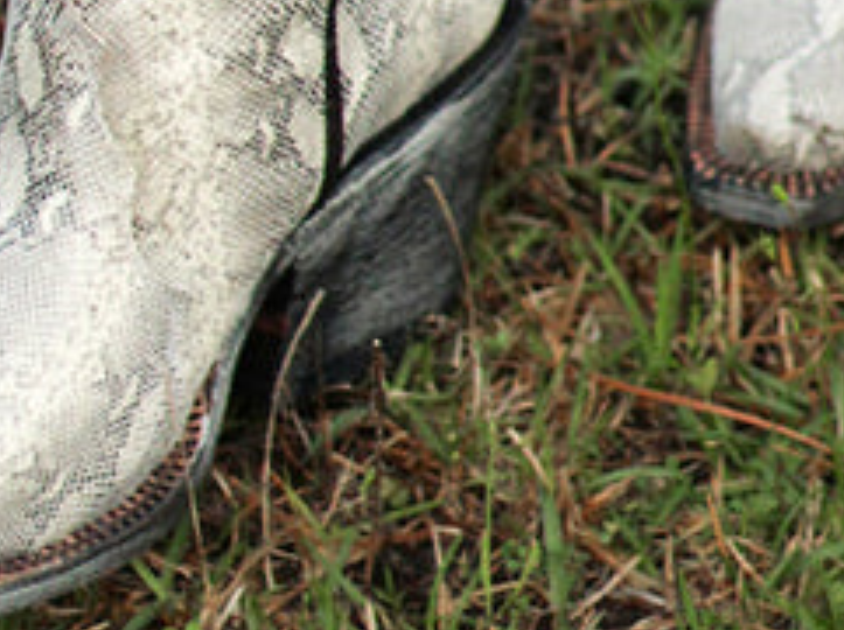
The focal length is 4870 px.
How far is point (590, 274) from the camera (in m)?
1.148
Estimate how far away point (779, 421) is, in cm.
111.2
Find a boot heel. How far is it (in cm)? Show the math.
Position in the image: (393, 225)
Edges: (281, 393), (530, 12)
Size in pixels = √((530 − 281)² + (393 − 12)²) = 455 px
Real size ≈ 10.4 cm
Depth = focal length × real size / size in pixels = 4870 × 10.4 / 455 = 111.3 cm
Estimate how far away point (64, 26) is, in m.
1.040
